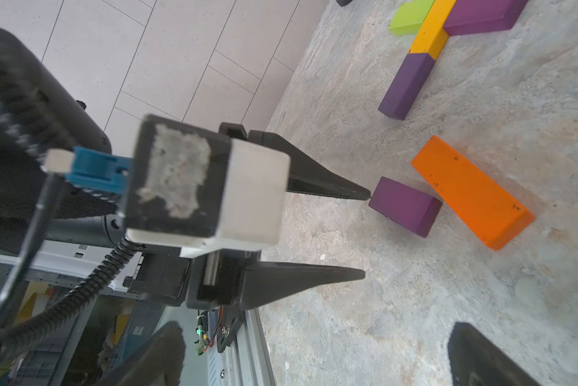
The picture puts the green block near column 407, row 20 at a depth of 31.2 cm.
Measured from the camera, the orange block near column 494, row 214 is 16.3 cm away.
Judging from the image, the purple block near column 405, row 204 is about 5.9 cm long.
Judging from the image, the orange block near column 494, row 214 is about 8.8 cm long.
